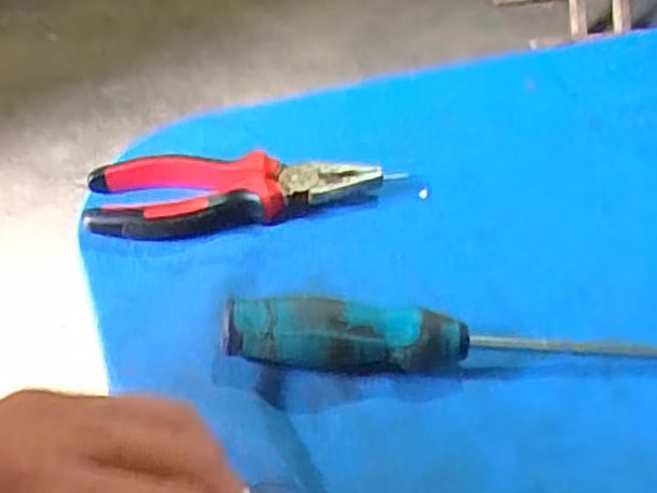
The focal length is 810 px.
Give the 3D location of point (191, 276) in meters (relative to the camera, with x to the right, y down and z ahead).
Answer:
(-0.069, 0.015, 0.405)

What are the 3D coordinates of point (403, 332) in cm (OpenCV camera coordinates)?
(3.2, 3.7, 35.7)

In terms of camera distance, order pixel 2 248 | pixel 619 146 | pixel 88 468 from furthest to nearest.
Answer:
1. pixel 2 248
2. pixel 619 146
3. pixel 88 468

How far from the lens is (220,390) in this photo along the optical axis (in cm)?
35.1

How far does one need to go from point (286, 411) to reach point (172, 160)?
0.16 meters

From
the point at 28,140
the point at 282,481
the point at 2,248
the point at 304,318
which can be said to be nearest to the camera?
the point at 282,481

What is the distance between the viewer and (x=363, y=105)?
51.7 centimetres

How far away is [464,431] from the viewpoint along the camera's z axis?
13.80 inches

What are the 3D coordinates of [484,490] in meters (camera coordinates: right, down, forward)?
(0.061, 0.096, 0.332)

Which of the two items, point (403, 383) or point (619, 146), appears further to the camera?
point (619, 146)

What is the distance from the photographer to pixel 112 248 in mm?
417

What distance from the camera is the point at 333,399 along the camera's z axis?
1.171ft

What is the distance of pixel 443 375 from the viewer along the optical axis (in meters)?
0.37

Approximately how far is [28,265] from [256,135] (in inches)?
41.50

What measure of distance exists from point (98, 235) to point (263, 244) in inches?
3.45

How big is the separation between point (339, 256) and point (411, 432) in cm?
11.3

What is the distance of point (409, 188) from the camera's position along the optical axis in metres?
0.46

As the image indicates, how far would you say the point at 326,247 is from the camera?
43.0 centimetres

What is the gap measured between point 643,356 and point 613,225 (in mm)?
90

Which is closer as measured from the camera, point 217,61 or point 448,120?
point 448,120

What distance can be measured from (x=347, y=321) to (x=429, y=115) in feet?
0.66

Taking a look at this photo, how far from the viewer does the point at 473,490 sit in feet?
1.09

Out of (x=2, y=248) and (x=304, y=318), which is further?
(x=2, y=248)
